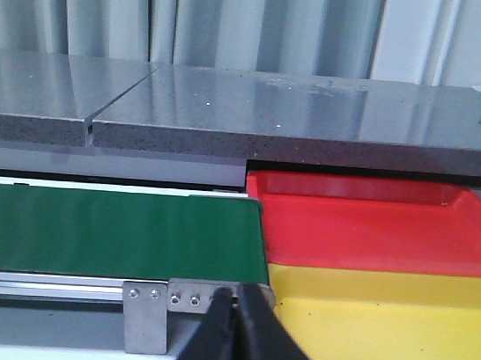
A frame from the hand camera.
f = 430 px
How far should the hand move laterally to line up with the long glossy green conveyor belt at (11, 228)? (Unit: inches)
Left: 7.7 in.

Is the bright yellow tray at (421, 347) rightward of where the gripper currently is? Yes or no?
Yes.

Ignoring left-right and up-down, how far ahead of the fingers along the tool axis is the long glossy green conveyor belt at (11, 228)? (Unit: inches)
Approximately 9.6 in.

